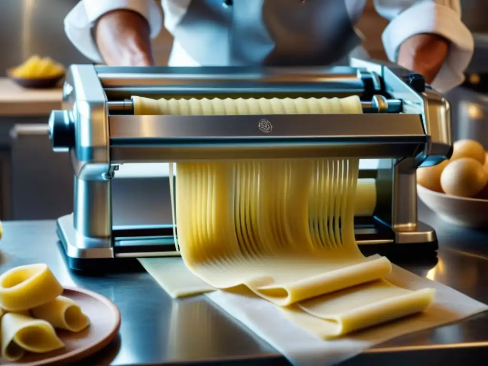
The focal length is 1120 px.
The length of the machine base at (162, 246) is about 25.8 centimeters.
The physical width of the folded pasta dough at (281, 223) comes out to 17.7 centimeters.
Checking the pasta roll on plate at (62, 314) against the folded pasta dough at (281, 223), the one with less depth is the pasta roll on plate.
The actual distance between the pasta roll on plate at (62, 314) and the machine base at (162, 246) is close to 14.5 centimeters.
